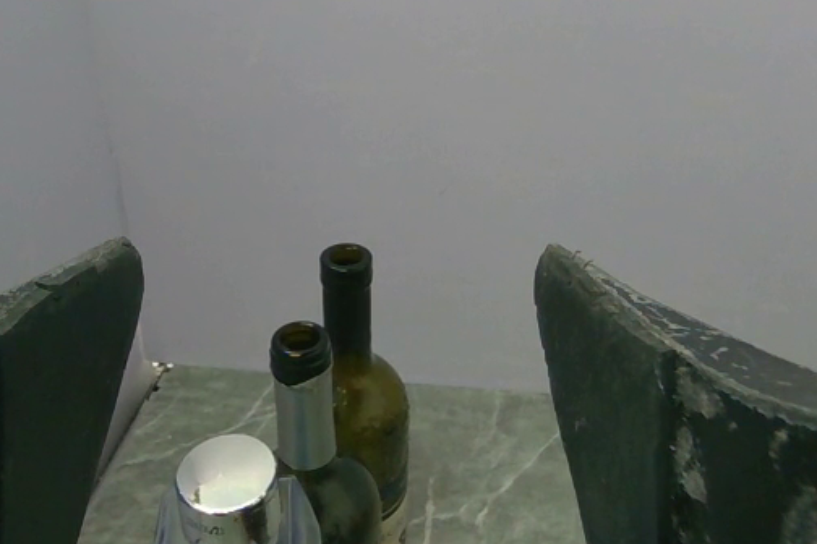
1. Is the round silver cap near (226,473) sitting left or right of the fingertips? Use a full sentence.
In this image, the round silver cap near (226,473) sits on the gripper's left.
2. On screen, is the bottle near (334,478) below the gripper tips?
Yes.
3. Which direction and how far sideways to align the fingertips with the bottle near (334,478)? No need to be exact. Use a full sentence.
The left/right gap between the gripper fingers and the bottle near (334,478) measures 1 cm left.
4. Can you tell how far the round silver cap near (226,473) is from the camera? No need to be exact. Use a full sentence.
Along the camera's viewing axis, the round silver cap near (226,473) is 23 cm out.
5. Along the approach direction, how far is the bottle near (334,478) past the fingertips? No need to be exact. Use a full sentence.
The forward distance from the fingertips along the approach axis to the bottle near (334,478) is 2 cm.
